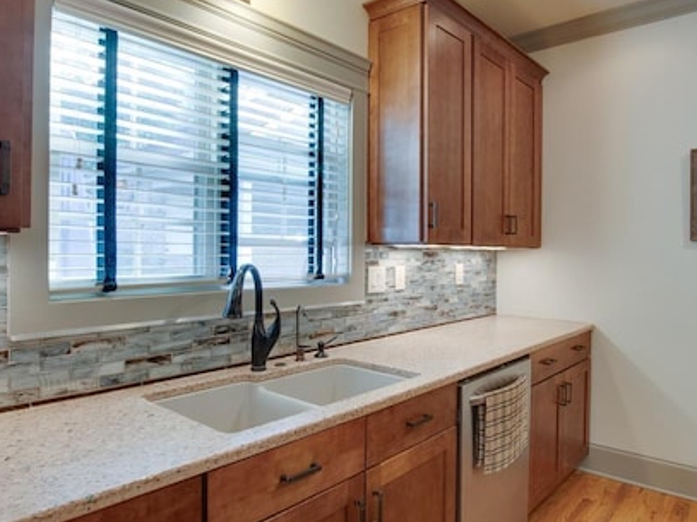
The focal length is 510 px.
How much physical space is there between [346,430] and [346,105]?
151 centimetres

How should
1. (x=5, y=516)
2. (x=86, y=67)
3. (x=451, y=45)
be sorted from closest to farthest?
(x=5, y=516) → (x=86, y=67) → (x=451, y=45)

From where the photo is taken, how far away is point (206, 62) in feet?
6.21

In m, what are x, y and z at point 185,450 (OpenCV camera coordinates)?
(-0.35, 0.41, 1.14)

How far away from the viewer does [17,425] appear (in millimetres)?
1316

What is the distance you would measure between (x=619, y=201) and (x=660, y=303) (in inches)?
24.7

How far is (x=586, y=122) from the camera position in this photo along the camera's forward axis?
2966 millimetres

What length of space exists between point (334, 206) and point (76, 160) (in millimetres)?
1071

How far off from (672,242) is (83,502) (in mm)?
2884

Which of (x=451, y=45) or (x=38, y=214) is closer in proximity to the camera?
(x=38, y=214)

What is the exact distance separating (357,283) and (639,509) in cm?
190

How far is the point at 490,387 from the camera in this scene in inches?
77.7

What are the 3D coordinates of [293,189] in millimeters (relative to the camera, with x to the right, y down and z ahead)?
(-226, -308, 2204)

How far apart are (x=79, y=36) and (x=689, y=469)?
335cm

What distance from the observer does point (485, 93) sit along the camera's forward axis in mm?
2588

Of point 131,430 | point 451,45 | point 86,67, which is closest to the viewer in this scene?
point 131,430

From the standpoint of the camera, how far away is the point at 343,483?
1409 millimetres

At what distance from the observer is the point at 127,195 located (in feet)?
5.59

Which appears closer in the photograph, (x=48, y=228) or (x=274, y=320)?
(x=48, y=228)

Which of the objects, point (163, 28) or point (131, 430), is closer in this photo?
point (131, 430)

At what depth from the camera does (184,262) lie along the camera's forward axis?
1.86 metres

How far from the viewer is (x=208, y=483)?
3.63 feet

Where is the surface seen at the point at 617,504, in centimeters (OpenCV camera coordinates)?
(143, 129, 260)
